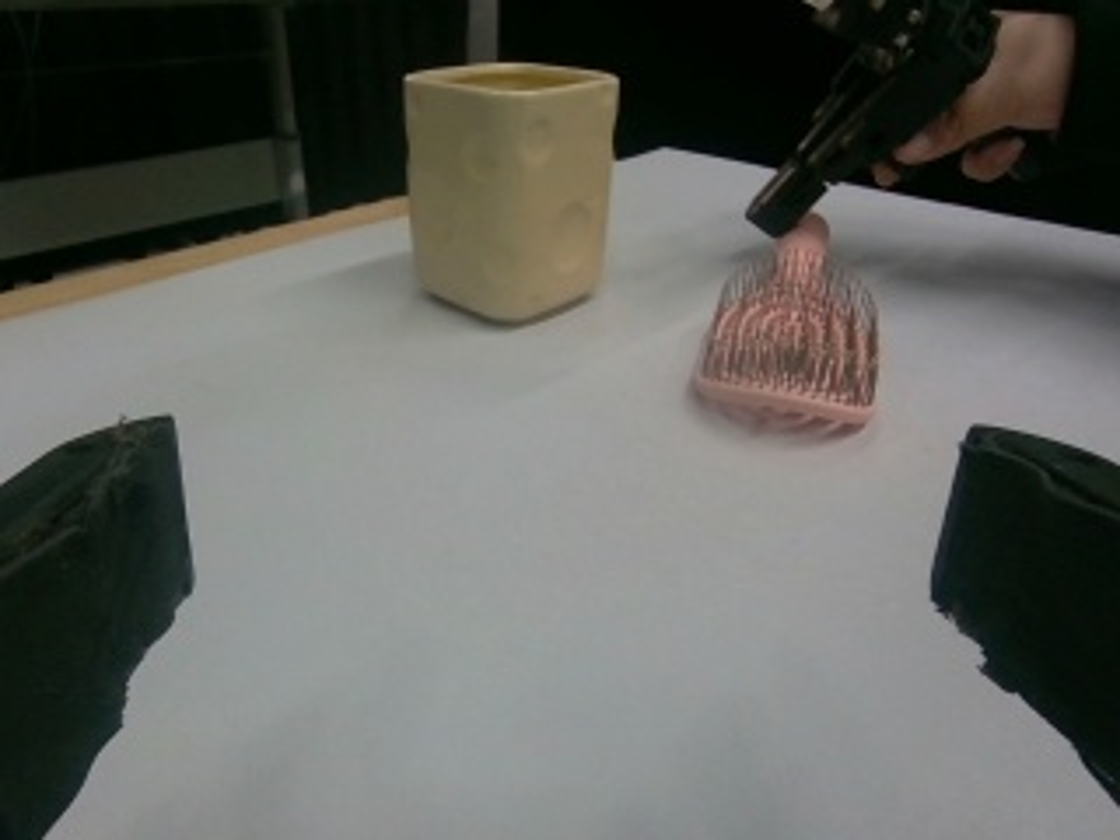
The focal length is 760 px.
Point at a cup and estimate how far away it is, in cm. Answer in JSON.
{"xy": [509, 120], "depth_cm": 32.2}
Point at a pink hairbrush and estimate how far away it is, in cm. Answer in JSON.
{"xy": [785, 365], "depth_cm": 30.1}
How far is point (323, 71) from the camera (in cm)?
177.3
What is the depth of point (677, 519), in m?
0.252
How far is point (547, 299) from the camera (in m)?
0.378
